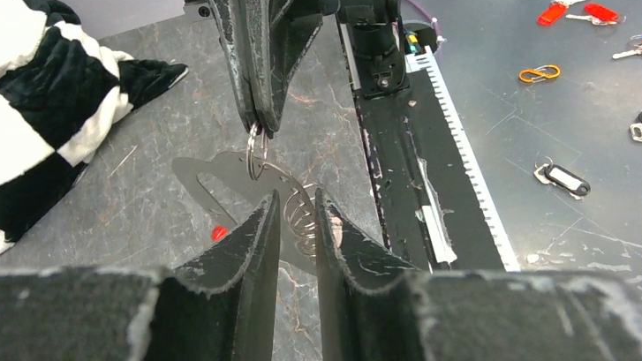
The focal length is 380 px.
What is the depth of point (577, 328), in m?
0.030
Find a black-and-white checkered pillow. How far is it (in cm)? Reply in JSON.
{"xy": [28, 91], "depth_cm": 54.3}
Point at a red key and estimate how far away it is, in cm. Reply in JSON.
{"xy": [595, 10], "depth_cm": 55.0}
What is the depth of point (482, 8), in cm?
61.6
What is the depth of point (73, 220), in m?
0.585
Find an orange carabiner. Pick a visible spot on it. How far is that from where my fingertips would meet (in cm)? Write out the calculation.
Where the fingertips would meet: at (295, 198), depth ≈ 14.9 cm
Orange carabiner: at (543, 73), depth ≈ 51.6 cm
Ahead = object depth − fingertip depth = 51.6 − 14.9 = 36.7 cm
Right of the fingertips ≈ 33.2 cm
Down from the fingertips ≈ -12.3 cm
Total distance = √(ahead² + right² + down²) = √(36.7² + 33.2² + (-12.3)²) = 51.0 cm
